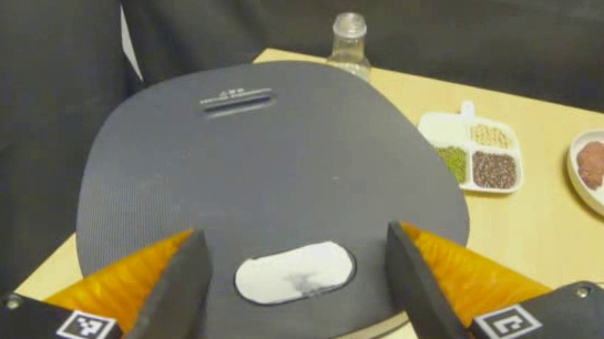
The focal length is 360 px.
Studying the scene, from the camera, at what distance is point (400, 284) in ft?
0.468

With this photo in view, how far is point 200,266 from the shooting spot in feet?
0.500

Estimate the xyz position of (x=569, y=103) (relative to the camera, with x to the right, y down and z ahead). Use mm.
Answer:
(617, -127, 637)

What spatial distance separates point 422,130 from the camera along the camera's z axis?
0.546 metres

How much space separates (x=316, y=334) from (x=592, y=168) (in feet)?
1.786

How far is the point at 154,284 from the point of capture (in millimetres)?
115

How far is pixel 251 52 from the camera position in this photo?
0.795 metres

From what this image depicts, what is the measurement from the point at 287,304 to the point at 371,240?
0.182ft

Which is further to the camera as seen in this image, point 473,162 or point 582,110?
point 582,110

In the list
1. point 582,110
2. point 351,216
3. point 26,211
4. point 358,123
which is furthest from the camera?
point 26,211

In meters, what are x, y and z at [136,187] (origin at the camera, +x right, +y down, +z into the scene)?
(-0.100, 0.017, 0.202)

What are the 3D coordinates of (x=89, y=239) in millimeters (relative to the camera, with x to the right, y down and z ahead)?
(-119, 53, 175)

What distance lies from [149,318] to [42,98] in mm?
784

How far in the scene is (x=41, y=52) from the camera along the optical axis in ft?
1.883

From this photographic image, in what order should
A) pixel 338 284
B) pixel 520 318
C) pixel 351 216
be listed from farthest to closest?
pixel 351 216
pixel 338 284
pixel 520 318

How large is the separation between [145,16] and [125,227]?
0.788 m

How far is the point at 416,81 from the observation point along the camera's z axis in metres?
0.669

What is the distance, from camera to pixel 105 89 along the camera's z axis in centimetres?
77.0

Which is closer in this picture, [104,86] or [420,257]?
[420,257]

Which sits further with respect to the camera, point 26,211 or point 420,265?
point 26,211

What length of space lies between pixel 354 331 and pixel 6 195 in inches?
34.04

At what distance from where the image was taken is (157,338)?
9.5 centimetres

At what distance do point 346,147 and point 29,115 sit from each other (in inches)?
29.70
